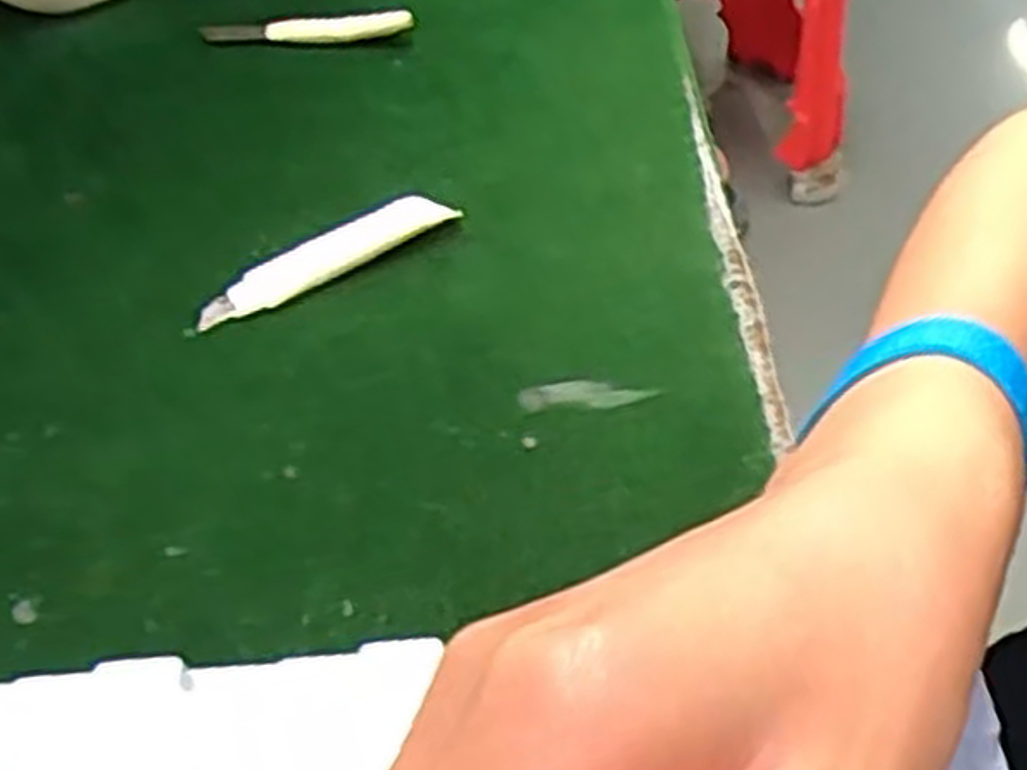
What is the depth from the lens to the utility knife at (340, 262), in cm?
41.8
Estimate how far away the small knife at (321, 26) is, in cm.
52.3
